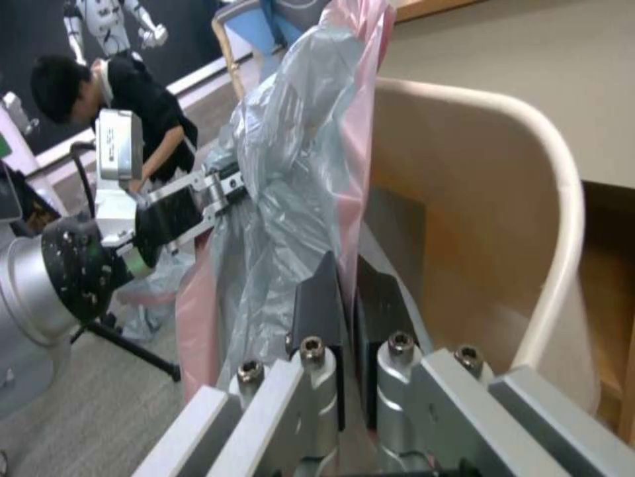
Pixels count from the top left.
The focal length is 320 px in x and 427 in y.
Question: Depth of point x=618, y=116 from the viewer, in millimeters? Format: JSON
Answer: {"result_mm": 306}

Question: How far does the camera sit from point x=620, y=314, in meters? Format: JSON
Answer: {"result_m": 0.447}

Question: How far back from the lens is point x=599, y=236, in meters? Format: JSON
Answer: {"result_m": 0.543}

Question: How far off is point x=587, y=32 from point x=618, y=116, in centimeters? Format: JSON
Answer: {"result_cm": 6.8}

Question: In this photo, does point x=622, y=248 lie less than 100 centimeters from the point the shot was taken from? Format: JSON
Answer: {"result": true}

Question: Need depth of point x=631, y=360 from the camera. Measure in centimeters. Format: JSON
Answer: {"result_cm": 38.6}

